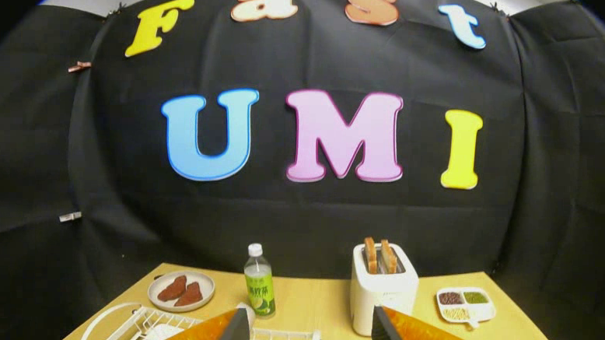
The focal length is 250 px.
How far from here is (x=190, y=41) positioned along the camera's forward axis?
0.736 metres

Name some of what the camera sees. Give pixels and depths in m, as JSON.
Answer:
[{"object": "rack", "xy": [154, 323], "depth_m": 0.411}]

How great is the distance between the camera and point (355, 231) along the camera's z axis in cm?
74.7

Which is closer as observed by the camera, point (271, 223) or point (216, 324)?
point (216, 324)

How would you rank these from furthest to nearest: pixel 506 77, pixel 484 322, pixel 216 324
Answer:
pixel 506 77, pixel 484 322, pixel 216 324

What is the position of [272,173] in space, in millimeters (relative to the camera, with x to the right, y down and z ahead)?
(-88, 12, 743)

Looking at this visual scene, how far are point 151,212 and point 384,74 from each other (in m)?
0.930

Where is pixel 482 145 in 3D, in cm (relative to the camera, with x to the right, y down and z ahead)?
(63.1, -13.1, 74.2)

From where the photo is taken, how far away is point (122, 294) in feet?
1.749

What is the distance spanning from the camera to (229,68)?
0.737 meters

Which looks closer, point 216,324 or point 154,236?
point 216,324

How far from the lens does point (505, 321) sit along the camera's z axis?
34.9 centimetres

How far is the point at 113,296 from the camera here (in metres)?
0.679

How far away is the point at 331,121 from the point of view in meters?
0.734

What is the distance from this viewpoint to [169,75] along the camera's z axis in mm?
741

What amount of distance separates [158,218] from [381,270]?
2.399ft

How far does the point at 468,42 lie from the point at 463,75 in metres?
0.215

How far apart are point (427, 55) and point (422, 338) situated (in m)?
0.938
